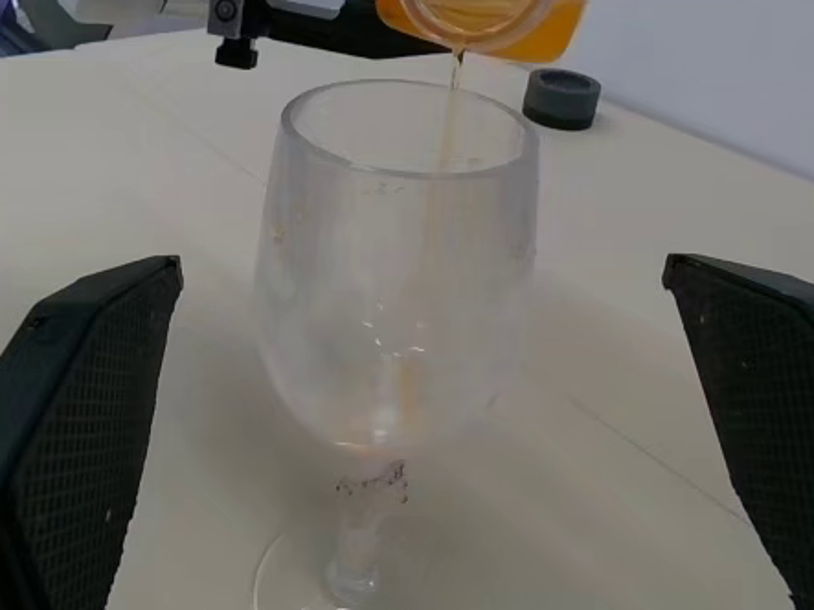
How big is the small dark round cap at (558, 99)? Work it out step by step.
True size ≈ 6.2 cm
Edge pixels: (524, 92), (596, 107)
Apparent size = √((596 - 524)² + (107 - 92)²) = 74 px
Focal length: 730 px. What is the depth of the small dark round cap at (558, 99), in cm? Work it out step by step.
Depth = focal length × true size / apparent size = 730 × 6.2 / 74 = 61.2 cm
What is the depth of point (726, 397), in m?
0.087
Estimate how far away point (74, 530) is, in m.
0.067
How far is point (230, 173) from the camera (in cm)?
51.3
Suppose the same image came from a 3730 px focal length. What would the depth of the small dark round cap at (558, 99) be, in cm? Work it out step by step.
Depth = focal length × true size / apparent size = 3730 × 6.2 / 74 = 312.5 cm
